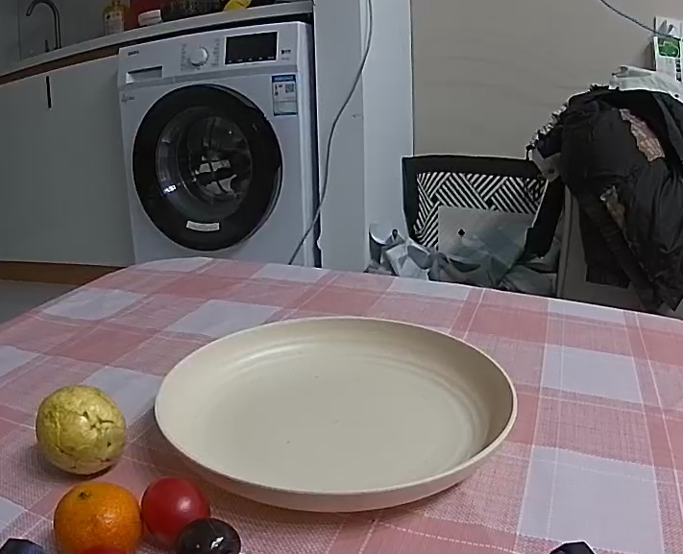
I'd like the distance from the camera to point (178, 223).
1.85 m
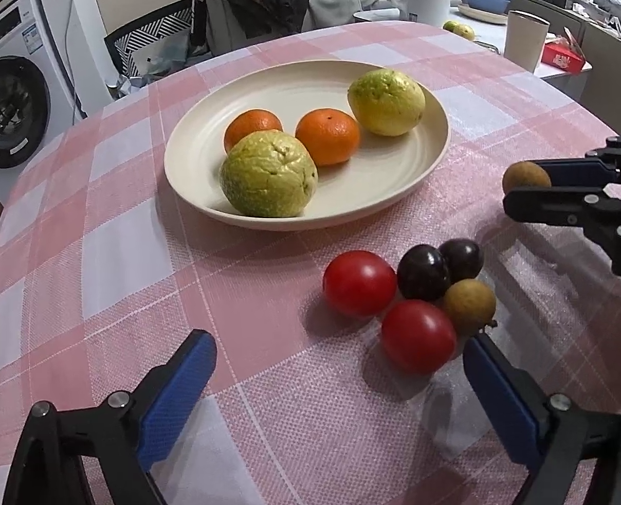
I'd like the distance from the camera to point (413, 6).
0.73 m
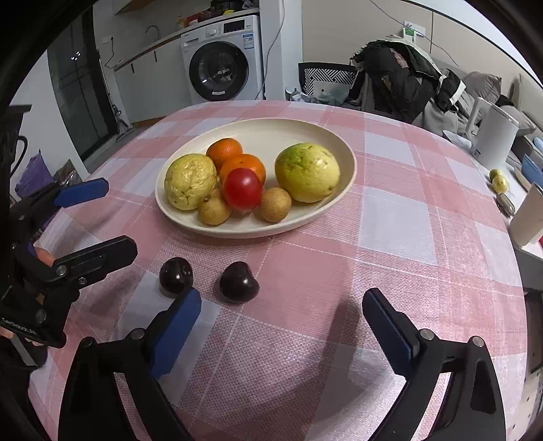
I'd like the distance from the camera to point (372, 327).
0.09 m
